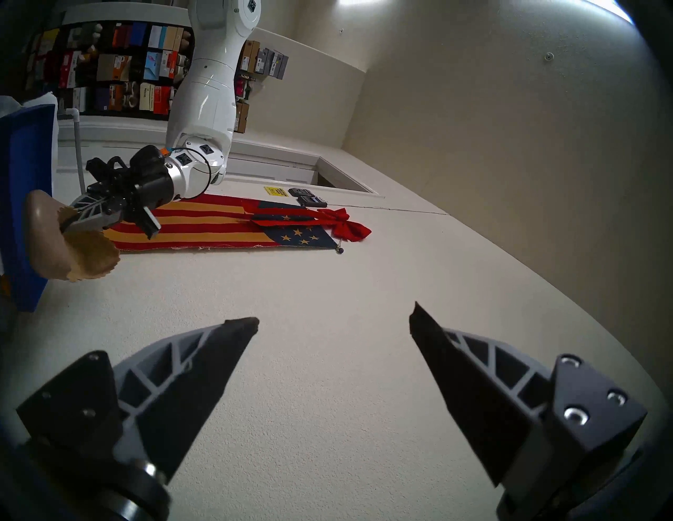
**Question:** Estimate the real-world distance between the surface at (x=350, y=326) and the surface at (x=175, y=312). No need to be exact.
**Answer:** approx 16 inches

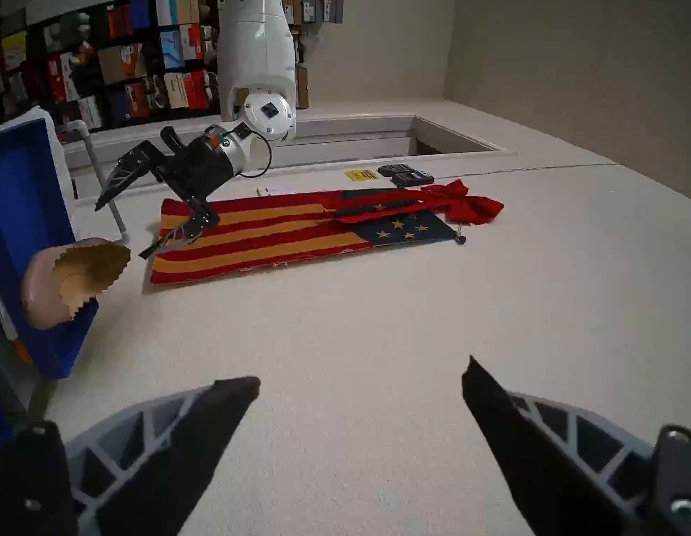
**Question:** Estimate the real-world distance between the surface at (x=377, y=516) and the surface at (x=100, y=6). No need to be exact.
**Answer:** approx 100 inches

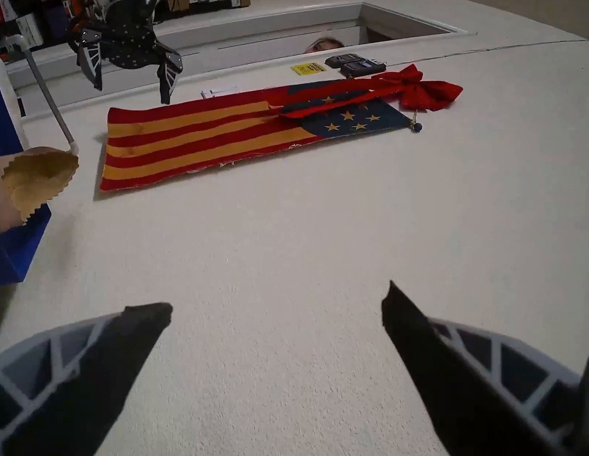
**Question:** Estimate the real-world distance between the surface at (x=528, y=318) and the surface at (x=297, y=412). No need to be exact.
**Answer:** approx 13 inches

